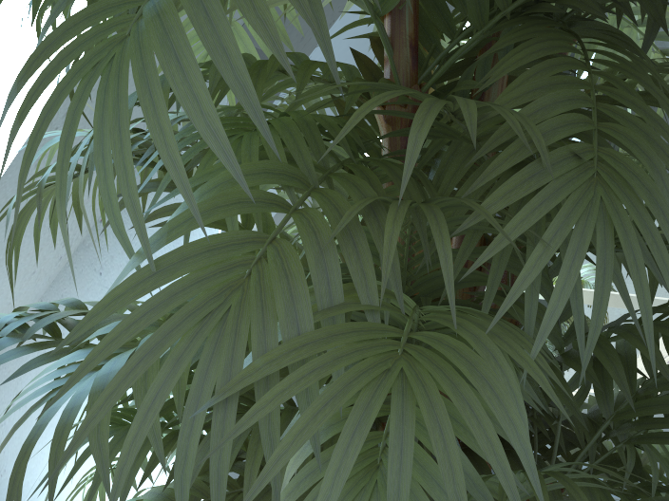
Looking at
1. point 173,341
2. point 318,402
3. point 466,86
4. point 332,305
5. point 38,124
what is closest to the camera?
point 318,402

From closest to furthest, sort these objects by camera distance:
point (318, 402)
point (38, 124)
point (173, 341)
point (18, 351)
point (318, 402) → point (173, 341) → point (38, 124) → point (18, 351)

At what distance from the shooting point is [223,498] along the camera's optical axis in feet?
1.13

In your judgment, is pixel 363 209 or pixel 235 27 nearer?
pixel 363 209

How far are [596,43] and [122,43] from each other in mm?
339

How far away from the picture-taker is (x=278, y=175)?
0.43 m

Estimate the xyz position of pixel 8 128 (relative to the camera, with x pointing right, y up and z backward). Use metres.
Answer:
(-0.68, 0.25, -1.79)

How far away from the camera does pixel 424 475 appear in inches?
18.3

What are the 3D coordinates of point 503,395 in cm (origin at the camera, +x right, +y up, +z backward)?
(7, -6, -34)

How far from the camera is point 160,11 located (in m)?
0.39

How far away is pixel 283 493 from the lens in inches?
19.7

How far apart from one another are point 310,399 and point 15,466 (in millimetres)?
200

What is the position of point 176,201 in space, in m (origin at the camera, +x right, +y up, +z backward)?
(-0.40, 0.12, -2.16)

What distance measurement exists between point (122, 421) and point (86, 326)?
327mm

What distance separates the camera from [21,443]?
2372 millimetres

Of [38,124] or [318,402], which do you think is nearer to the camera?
[318,402]

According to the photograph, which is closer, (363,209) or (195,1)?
(195,1)

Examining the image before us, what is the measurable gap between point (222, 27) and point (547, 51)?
229 millimetres

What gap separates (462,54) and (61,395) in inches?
16.0

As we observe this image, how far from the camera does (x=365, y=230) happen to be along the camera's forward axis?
523mm

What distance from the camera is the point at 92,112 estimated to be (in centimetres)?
188

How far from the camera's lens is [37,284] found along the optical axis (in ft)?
7.40
